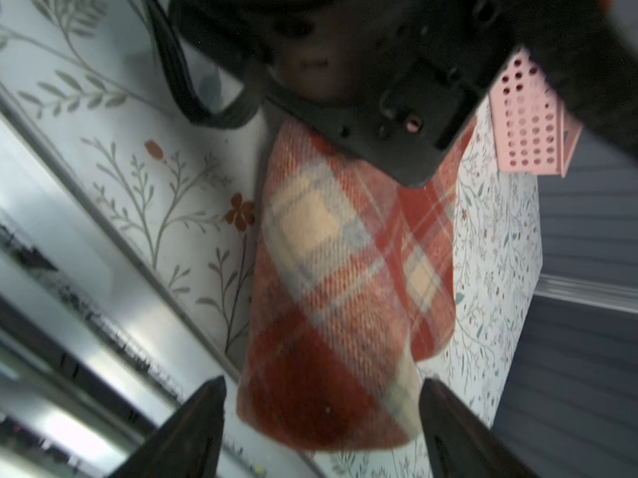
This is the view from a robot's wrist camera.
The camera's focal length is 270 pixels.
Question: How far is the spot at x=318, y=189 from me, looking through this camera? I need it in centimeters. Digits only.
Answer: 11.2

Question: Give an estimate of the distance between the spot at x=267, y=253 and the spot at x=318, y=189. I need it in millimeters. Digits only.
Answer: 36

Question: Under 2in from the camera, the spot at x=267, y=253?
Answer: nope

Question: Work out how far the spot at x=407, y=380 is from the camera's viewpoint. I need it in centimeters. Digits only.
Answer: 12.1

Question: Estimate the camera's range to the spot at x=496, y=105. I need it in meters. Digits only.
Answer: 0.388

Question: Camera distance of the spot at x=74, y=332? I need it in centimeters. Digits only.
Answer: 12.0

